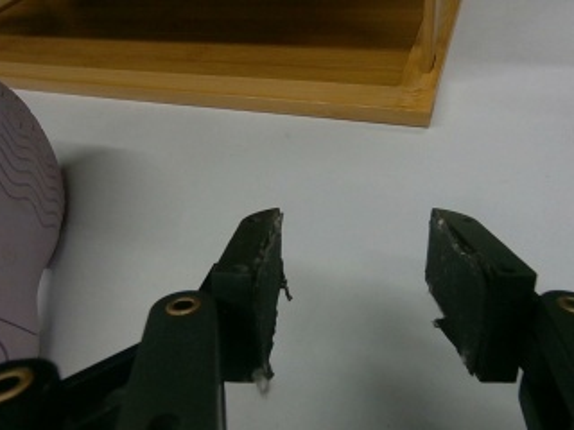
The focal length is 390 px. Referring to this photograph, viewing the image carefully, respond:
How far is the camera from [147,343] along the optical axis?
0.205ft

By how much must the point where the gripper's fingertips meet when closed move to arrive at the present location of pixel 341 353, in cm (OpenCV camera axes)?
(0.0, 4.1, 2.1)

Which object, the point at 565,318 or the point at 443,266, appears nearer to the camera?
the point at 565,318

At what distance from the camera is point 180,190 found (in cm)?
20.1

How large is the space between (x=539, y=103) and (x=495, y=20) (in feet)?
0.293

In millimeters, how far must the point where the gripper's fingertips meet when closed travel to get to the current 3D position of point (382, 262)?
45

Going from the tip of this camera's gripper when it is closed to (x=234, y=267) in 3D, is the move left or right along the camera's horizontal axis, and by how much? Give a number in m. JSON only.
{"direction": "left", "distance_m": 0.029}

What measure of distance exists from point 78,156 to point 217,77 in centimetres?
9.4

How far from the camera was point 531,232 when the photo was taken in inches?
5.65

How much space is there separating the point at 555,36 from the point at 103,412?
0.919 ft

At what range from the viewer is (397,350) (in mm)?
128

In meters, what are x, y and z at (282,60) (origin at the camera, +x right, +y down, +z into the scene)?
(-0.002, -0.100, 0.252)

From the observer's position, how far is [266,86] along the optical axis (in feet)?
0.746

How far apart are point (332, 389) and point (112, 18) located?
1.192ft

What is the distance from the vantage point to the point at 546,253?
13.7 cm

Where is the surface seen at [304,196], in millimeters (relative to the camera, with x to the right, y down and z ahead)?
(8, -9, 181)

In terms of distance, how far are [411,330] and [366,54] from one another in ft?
0.573

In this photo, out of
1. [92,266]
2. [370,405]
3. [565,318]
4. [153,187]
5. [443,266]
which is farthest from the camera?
[153,187]

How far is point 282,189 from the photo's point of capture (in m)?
0.187

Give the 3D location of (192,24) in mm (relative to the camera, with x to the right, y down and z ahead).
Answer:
(-74, -151, 315)

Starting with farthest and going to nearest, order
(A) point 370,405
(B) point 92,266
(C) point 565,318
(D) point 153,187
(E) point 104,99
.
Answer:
(E) point 104,99, (D) point 153,187, (B) point 92,266, (A) point 370,405, (C) point 565,318

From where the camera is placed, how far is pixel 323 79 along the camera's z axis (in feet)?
0.751

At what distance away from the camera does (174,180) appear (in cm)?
20.7

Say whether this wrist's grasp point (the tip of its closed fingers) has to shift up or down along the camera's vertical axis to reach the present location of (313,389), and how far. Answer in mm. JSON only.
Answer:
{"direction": "down", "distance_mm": 51}

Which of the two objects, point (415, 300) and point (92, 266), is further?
point (92, 266)

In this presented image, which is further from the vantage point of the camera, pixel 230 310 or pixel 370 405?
pixel 370 405

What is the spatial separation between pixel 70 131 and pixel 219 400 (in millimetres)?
254
